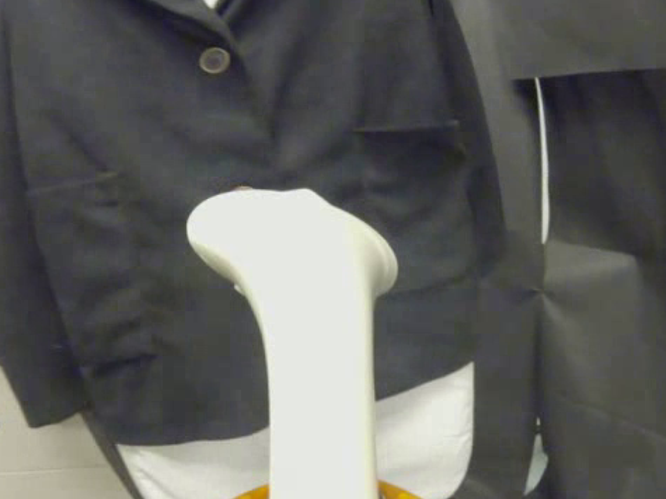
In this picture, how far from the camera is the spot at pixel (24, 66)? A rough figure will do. 10in
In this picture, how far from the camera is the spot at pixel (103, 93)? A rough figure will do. 11in
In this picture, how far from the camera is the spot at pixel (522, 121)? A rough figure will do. 34in
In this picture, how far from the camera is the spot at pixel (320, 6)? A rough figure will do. 12in
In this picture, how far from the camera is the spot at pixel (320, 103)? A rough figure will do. 13in
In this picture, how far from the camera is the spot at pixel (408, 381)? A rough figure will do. 14in
